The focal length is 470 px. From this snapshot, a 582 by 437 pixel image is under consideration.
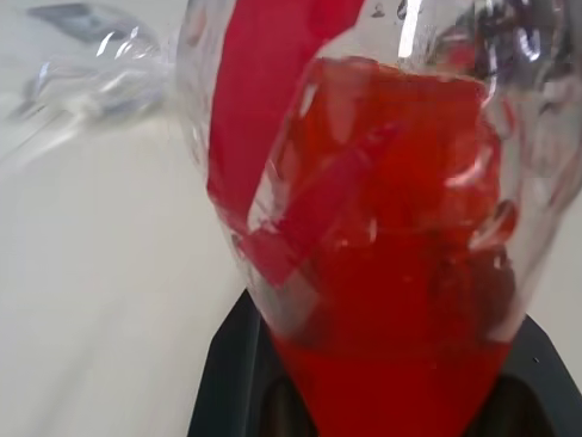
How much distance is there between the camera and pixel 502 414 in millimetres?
63

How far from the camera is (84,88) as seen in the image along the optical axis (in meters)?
0.334

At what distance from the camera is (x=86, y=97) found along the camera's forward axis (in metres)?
0.329

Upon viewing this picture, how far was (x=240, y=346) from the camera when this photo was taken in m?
0.067

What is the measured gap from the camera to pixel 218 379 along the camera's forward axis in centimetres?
6.3

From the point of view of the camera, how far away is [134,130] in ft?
1.029

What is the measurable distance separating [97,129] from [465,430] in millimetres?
308

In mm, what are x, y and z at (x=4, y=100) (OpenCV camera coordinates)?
(-206, -85, 347)

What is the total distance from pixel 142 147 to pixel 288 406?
26.4 cm

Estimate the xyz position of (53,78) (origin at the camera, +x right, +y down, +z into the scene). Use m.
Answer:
(-0.175, -0.104, 0.353)

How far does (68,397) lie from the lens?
0.185 metres

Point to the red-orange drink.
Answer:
[398, 305]

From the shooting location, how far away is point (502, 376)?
0.063 meters
